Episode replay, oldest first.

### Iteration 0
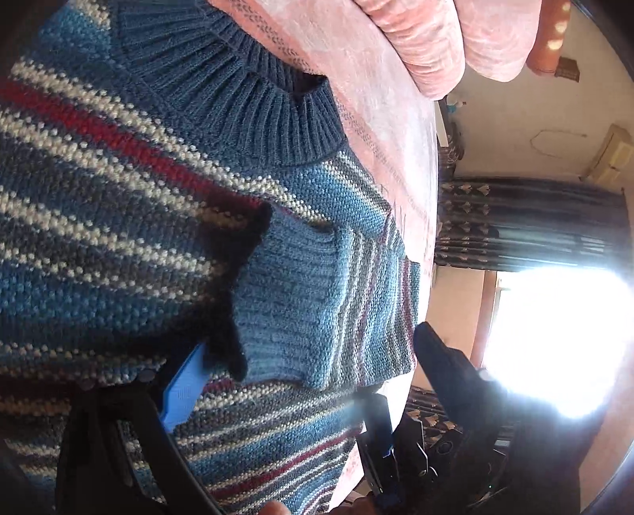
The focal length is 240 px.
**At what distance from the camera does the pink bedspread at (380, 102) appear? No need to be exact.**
Around 25 cm.

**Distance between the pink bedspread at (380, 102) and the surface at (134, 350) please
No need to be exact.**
Estimated: 33 cm.


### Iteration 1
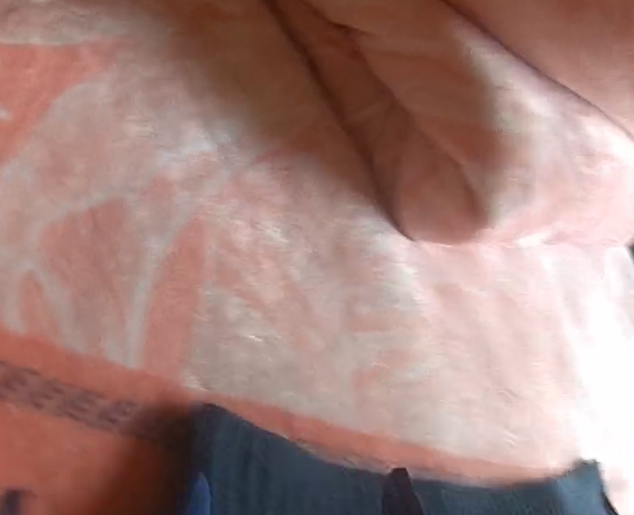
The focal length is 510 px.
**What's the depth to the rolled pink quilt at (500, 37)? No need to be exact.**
Looks like 31 cm.

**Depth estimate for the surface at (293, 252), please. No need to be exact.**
27 cm from the camera.

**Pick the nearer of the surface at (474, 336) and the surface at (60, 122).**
The surface at (60, 122) is the nearer one.

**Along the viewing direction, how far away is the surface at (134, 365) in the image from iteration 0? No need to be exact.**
Estimated at 7 cm.

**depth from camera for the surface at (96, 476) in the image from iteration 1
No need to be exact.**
Roughly 15 cm.

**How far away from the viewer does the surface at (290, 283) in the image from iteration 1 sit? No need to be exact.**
About 25 cm from the camera.

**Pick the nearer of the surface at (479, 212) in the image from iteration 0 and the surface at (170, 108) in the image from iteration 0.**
The surface at (170, 108) in the image from iteration 0.

